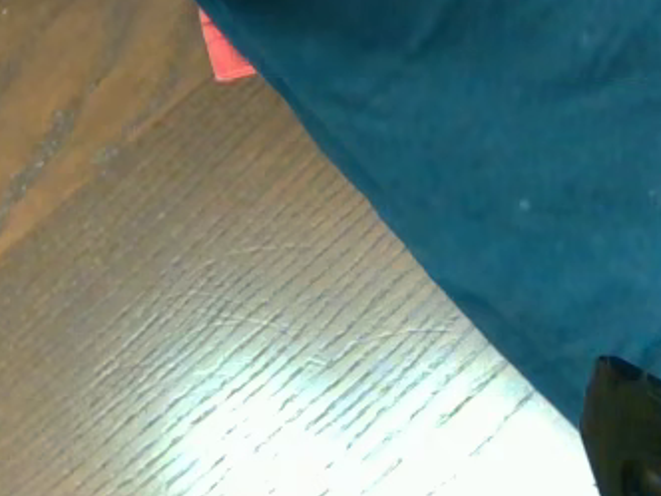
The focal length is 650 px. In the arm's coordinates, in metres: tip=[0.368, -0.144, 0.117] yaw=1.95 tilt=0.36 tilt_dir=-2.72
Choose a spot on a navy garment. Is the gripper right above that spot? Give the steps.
Navy garment: at (564, 12)
Going straight down, the gripper lands at: (266, 255)
Error right in the image ≈ 0.093 m
Error up in the image ≈ 0.079 m
Image right, in the arm's axes = (cos(yaw), sin(yaw)) = (cos(1.95), sin(1.95)) = (-0.370, 0.929)
Image up, in the arm's axes = (-sin(yaw), cos(yaw)) = (-0.929, -0.370)
Move = error right × image right + error up × image up = 0.093 × (-0.370, 0.929) + 0.079 × (-0.929, -0.370) = (-0.108, 0.057) m
Target = tip + move = (0.368, -0.144) + (-0.108, 0.057) = (0.260, -0.087) m
Length of the move = √((-0.108)² + 0.057²) = 0.122 m
Lined up (within 0.02 m)? 0.122 ≥ 0.02, so no
